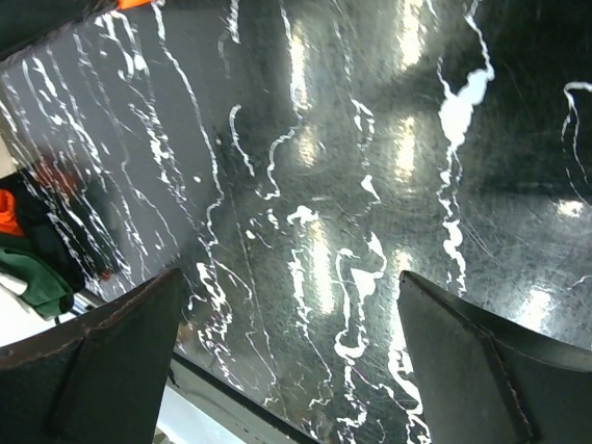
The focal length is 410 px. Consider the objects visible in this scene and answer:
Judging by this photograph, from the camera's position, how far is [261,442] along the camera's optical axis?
513 millimetres

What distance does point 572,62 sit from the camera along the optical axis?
0.371 ft

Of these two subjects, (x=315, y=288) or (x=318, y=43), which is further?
(x=315, y=288)

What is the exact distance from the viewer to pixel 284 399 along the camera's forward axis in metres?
0.392

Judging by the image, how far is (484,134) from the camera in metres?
0.138

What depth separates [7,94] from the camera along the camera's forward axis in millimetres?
363

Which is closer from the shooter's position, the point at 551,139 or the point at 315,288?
the point at 551,139

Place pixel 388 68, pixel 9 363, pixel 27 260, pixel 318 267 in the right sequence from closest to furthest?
1. pixel 9 363
2. pixel 388 68
3. pixel 318 267
4. pixel 27 260

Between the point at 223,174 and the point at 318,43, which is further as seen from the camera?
the point at 223,174

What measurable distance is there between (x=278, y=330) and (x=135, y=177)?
0.524 feet

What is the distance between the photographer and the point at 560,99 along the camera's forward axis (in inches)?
4.71

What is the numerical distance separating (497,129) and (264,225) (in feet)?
0.467

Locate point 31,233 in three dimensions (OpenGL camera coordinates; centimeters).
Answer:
(-33.6, -1.5, -51.1)

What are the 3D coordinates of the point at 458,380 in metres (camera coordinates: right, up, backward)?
(0.038, -0.037, -0.094)

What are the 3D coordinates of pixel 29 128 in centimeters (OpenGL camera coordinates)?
(-25.2, 8.9, -38.0)

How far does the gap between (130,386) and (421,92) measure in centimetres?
12.9

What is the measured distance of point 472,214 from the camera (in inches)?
6.23

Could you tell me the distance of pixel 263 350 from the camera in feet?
1.156

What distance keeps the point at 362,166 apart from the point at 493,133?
2.17 inches

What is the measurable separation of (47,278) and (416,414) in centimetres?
49.5

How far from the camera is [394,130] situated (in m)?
0.157

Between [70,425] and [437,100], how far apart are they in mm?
138

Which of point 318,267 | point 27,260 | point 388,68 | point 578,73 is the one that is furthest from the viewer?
point 27,260
